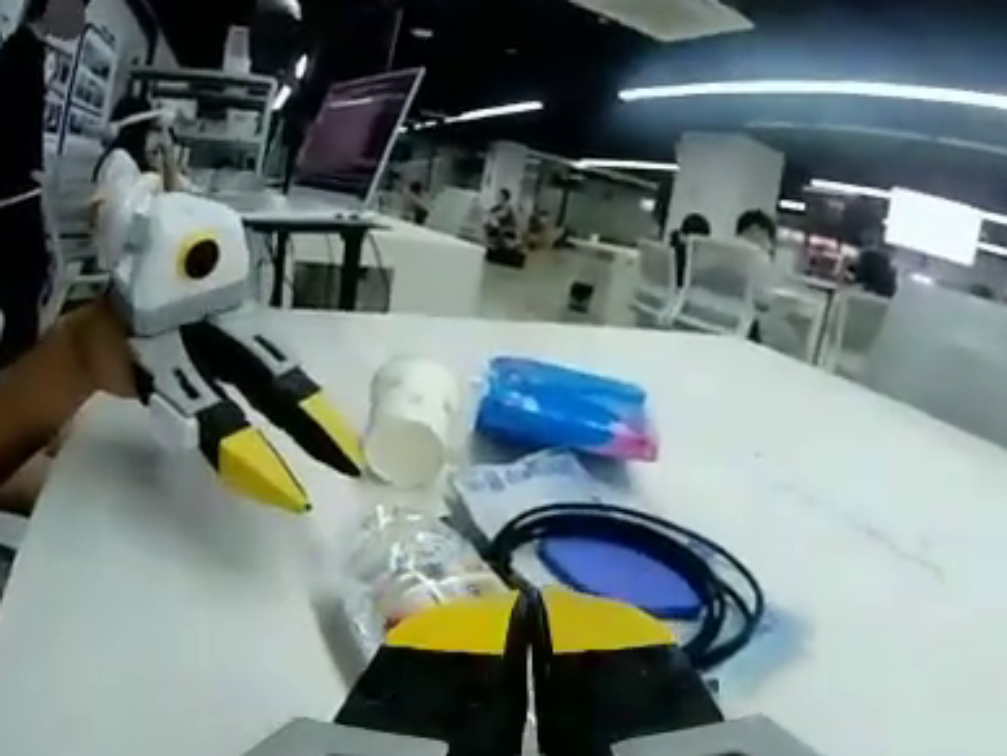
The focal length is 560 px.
Query: Estimate the white paper cup's real width, not how big it looks in the image.
Result: about 5.5 cm
Query: Please report the distance between the lens and the white paper cup.
Result: about 33.8 cm
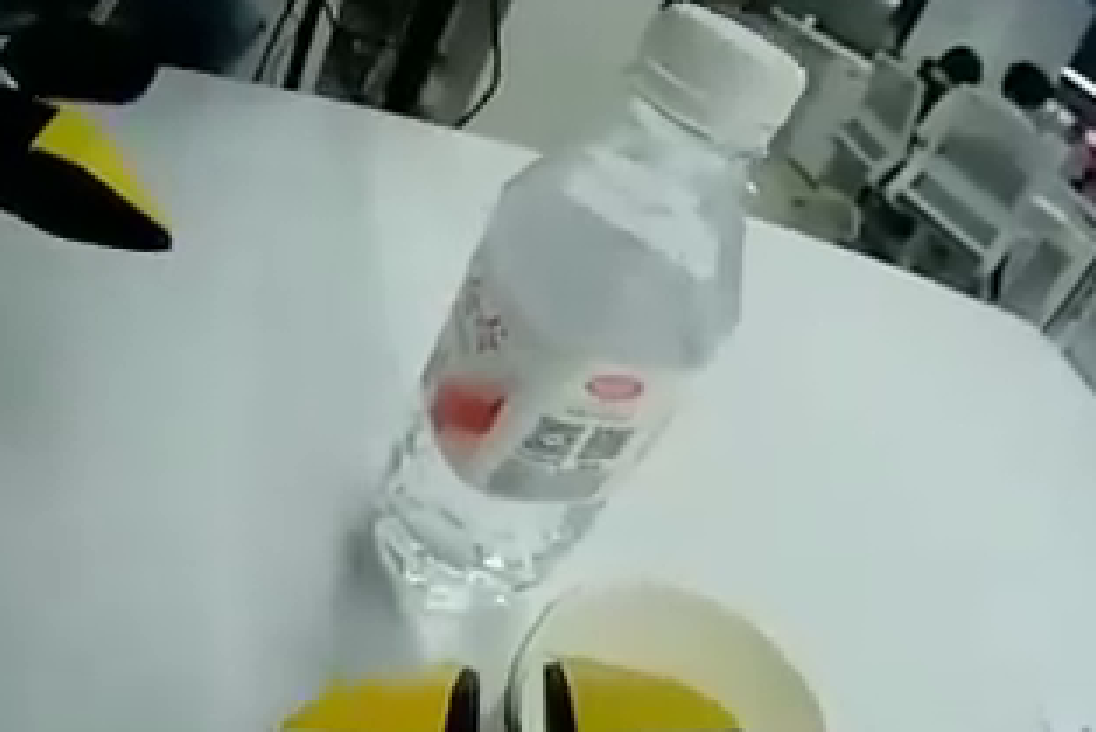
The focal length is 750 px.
Query: Estimate the bottle's real width, not how big it looks in the image.
Result: about 5.4 cm
Query: Please report the distance between the lens and the bottle.
Result: about 14.6 cm
